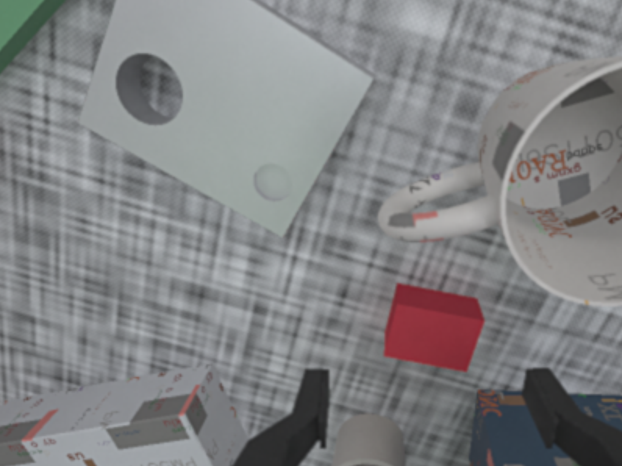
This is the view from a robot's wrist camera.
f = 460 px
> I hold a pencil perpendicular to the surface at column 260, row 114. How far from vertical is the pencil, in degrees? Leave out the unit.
0
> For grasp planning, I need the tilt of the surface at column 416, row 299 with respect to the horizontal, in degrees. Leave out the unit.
89
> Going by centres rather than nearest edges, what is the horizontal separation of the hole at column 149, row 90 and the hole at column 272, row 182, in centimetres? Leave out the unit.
6.0
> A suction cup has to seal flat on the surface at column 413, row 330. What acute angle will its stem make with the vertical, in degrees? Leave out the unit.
0
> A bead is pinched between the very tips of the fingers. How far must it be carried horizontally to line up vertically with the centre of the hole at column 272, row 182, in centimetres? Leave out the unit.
7.9
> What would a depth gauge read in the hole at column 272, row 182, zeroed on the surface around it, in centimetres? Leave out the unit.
0.4
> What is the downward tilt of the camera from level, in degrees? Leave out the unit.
66
